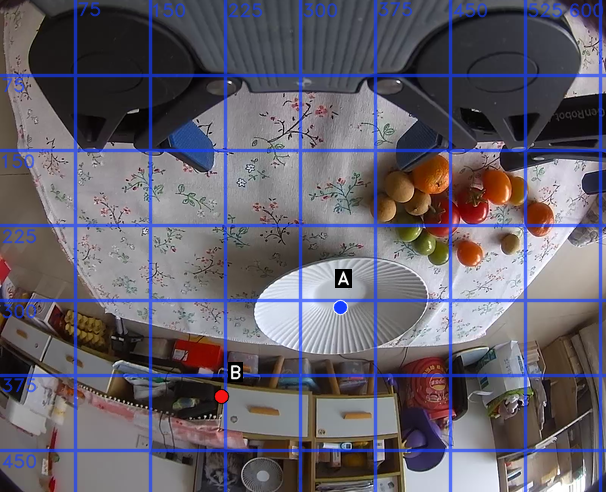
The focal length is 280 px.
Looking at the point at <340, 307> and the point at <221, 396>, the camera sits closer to the point at <340, 307>.
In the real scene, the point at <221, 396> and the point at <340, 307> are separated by 96 centimeters, point to point.
